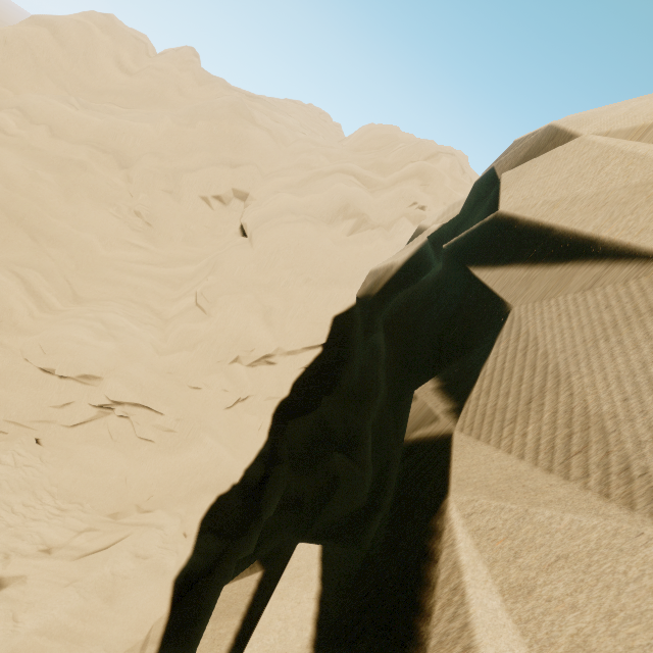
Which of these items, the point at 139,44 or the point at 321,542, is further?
the point at 139,44

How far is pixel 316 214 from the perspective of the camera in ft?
37.3

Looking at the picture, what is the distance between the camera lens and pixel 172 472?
1036cm

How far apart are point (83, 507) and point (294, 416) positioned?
6.65 metres

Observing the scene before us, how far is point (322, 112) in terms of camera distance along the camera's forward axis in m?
28.2

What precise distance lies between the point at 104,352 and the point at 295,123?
13.3 m

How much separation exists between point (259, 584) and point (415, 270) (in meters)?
4.96

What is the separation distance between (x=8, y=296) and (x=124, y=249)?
368 cm

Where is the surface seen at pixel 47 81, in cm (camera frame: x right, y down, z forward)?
(-1177, -1035, 1377)

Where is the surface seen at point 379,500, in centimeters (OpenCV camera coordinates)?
(50, 166, 311)

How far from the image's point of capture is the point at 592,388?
1.21m

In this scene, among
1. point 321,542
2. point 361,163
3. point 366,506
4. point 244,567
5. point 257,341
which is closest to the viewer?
point 321,542

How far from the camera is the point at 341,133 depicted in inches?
1107

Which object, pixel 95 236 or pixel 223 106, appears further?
pixel 223 106

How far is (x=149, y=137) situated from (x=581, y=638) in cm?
1671

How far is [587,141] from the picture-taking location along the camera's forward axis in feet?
6.73

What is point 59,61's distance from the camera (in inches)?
549

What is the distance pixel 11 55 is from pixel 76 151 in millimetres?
5679

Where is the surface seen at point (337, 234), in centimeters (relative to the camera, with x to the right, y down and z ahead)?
(37, -317, 1120)

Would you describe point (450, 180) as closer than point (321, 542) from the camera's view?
No

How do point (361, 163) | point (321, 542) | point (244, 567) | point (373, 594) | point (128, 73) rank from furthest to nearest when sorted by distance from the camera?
1. point (128, 73)
2. point (361, 163)
3. point (244, 567)
4. point (321, 542)
5. point (373, 594)

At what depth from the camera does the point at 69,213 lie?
1159 centimetres

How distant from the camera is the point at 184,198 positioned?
13.0 metres
